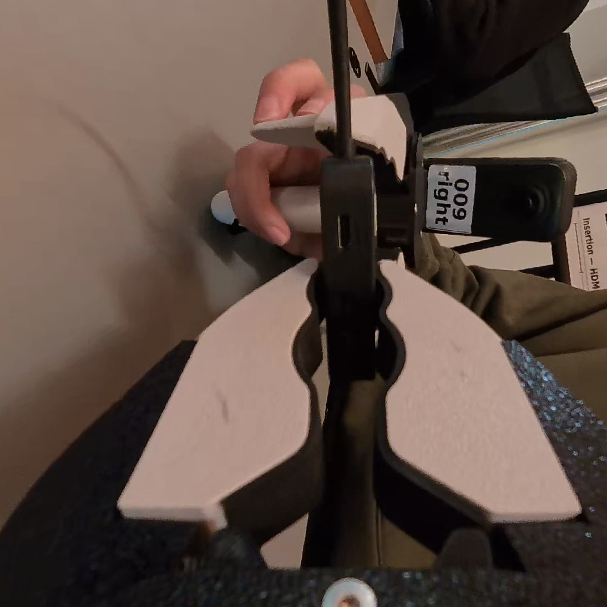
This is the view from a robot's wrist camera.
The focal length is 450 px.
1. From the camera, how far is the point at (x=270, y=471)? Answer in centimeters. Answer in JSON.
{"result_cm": 6.9}
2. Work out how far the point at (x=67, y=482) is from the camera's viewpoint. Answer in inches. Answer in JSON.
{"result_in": 2.8}
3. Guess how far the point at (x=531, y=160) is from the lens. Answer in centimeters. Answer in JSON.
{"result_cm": 22.7}
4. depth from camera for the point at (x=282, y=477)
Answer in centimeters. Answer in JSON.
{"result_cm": 6.9}
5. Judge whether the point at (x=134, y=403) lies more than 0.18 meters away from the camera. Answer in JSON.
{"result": false}
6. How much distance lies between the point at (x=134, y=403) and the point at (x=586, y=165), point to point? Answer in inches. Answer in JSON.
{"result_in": 156.1}
